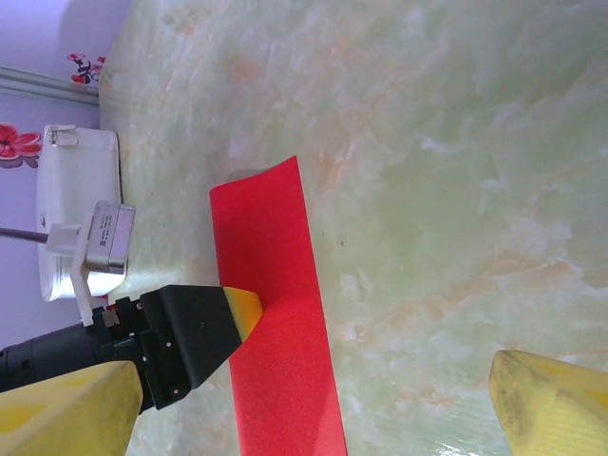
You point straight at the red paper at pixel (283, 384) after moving 18 mm left and 133 mm down.
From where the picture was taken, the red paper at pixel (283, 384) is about 255 mm away.
